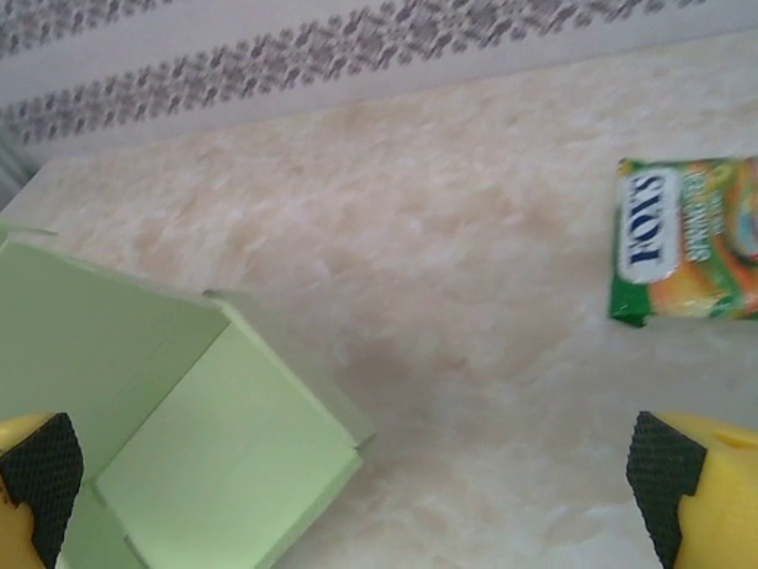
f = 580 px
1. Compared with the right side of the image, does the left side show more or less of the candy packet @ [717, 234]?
Less
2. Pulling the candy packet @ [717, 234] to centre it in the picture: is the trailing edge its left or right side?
Right
